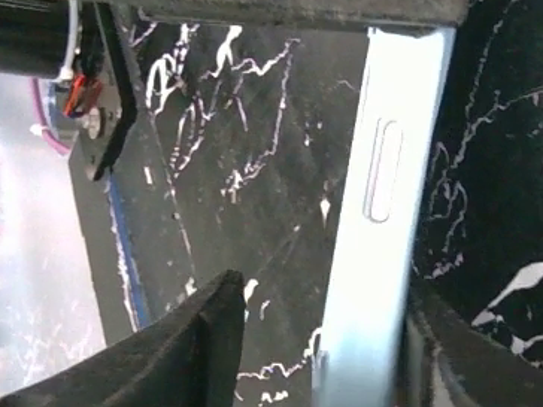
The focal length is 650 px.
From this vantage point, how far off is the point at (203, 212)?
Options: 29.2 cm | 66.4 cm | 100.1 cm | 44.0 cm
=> 29.2 cm
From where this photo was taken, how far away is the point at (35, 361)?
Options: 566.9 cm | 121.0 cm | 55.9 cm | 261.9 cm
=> 55.9 cm
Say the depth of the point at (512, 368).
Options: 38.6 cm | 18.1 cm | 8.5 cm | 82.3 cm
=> 8.5 cm
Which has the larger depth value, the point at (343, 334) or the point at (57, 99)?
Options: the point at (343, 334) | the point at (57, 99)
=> the point at (57, 99)
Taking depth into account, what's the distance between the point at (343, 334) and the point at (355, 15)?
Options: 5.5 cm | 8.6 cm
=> 5.5 cm
